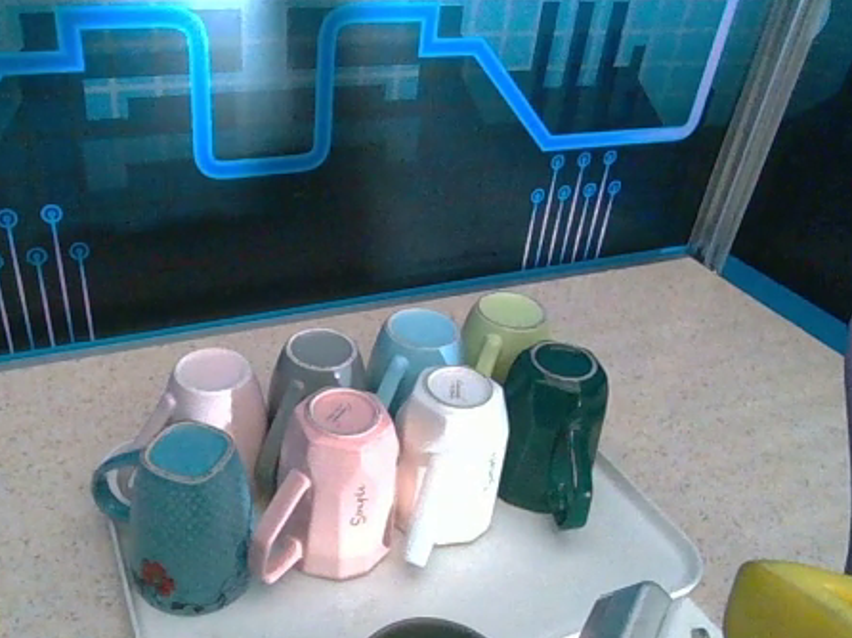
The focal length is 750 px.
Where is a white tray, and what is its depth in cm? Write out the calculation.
Location: (526, 585)
Edges: (135, 633), (700, 558)
Span in pixels = √((700 − 135)² + (633 − 558)²) = 570 px
Real span ≈ 38.6 cm
Distance = focal length × real span / span in pixels = 750 × 38.6 / 570 = 50.8 cm
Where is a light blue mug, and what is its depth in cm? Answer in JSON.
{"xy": [186, 541], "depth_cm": 43.5}
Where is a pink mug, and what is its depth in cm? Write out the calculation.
Location: (327, 522)
Edges: (318, 576), (334, 387)
Span in pixels = √((334 − 318)² + (576 − 387)²) = 190 px
Real span ≈ 12.6 cm
Distance = focal length × real span / span in pixels = 750 × 12.6 / 190 = 49.7 cm
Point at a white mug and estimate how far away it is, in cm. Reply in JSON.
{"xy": [453, 413], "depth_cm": 47.7}
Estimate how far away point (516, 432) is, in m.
0.54
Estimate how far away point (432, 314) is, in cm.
58.5
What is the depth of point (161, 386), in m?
0.66
